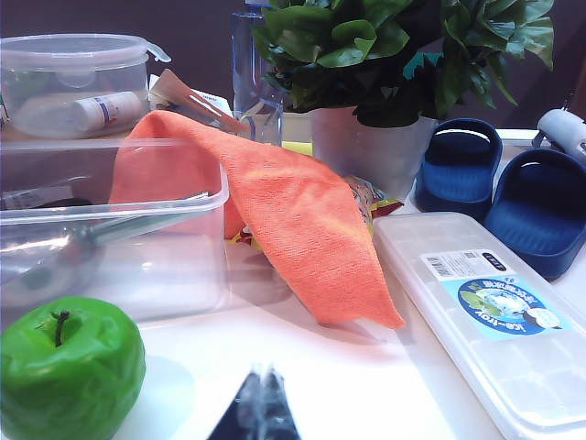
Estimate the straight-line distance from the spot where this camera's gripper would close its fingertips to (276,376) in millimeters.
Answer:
204

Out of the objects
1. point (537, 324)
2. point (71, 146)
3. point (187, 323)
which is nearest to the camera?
point (537, 324)

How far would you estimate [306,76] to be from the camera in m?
0.368

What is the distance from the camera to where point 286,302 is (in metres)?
0.353

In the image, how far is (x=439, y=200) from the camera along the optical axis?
48.4 centimetres

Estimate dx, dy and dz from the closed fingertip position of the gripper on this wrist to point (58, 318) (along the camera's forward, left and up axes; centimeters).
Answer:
(13.6, 12.4, -1.8)

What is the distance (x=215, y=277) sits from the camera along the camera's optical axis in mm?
329

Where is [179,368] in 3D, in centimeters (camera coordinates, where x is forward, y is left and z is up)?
(29.1, 8.3, -10.4)

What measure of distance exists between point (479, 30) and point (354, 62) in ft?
0.368

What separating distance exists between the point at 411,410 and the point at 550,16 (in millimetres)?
654

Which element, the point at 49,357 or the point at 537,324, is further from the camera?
the point at 537,324

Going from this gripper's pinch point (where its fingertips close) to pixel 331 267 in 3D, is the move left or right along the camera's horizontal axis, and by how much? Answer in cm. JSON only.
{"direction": "right", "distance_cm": 3.4}

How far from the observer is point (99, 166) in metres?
0.405

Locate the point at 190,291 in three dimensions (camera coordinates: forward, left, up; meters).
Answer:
(0.328, 0.085, -0.057)

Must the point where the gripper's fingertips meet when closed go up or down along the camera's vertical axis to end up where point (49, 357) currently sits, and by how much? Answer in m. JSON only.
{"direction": "down", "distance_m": 0.032}

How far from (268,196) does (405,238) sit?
137 mm

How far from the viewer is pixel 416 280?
0.333 m

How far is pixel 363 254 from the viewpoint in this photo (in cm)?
30.2

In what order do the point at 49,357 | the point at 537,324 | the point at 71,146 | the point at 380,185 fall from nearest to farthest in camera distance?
1. the point at 49,357
2. the point at 537,324
3. the point at 71,146
4. the point at 380,185

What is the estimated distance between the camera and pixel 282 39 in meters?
0.359

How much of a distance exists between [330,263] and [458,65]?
7.88 inches

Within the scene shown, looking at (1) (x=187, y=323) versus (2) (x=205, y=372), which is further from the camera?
(1) (x=187, y=323)

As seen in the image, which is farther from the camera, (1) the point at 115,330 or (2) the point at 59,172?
(2) the point at 59,172

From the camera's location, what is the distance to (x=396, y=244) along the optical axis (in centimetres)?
37.6

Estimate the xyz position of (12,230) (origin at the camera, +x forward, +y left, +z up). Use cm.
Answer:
(27.3, 18.6, -0.8)

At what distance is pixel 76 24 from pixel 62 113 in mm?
293

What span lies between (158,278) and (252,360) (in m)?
0.093
